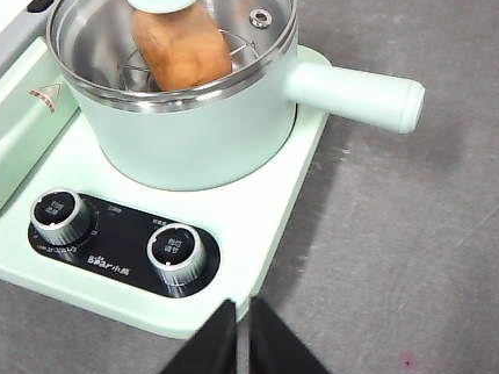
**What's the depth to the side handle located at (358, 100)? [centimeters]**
The side handle located at (358, 100) sits about 31.8 centimeters away.

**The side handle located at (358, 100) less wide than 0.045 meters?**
yep

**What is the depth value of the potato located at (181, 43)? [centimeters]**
32.8 centimeters.

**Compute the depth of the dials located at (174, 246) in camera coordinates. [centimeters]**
About 31.4 centimeters.

